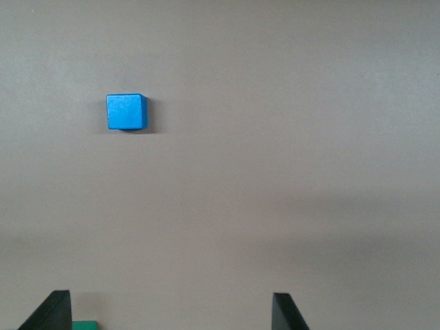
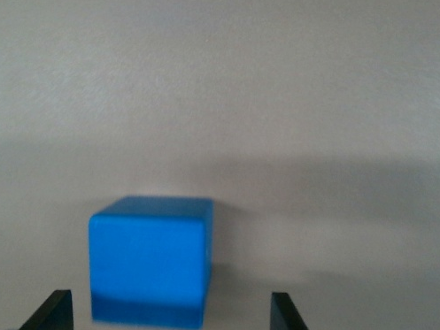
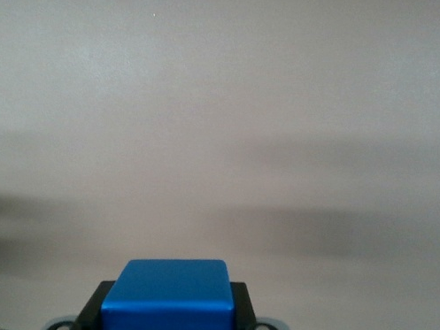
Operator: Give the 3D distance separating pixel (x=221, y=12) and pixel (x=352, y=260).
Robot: 12.1 in
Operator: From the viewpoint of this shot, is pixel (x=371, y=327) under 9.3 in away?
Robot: nope
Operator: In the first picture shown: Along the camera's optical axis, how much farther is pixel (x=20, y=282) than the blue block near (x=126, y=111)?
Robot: 2.8 in
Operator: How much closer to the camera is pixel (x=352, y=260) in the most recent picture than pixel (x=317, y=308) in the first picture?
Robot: 7.1 in
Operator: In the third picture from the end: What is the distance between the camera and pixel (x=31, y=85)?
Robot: 20.2 in
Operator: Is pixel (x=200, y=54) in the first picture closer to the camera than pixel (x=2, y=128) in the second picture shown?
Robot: nope
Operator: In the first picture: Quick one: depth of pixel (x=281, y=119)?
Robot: 21.2 in
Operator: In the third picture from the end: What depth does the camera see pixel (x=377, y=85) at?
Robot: 21.2 in
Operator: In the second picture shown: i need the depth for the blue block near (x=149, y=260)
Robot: 5.4 in
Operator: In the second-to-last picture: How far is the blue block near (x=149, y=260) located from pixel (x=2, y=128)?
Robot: 4.7 in
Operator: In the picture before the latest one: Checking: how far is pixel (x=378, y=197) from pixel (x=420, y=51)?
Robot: 2.9 in
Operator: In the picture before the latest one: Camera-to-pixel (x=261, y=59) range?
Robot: 6.8 in
